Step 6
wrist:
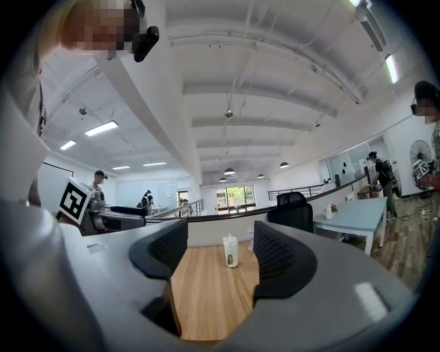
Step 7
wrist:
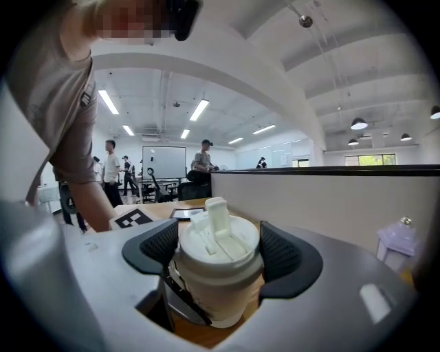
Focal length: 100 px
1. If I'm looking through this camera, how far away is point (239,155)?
It's roughly 22.0 feet from the lens.
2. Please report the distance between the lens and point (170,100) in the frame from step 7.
Its depth is about 10.4 feet.
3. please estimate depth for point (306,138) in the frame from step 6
Looks like 14.8 feet.
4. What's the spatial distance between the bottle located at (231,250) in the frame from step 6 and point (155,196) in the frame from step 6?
Just about 19.2 feet.
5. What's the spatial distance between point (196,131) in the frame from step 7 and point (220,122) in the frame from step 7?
Roughly 5.9 feet in a straight line.
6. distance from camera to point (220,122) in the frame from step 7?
Approximately 17.9 feet.
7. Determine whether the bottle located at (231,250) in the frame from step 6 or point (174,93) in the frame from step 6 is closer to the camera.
That would be the bottle located at (231,250) in the frame from step 6.
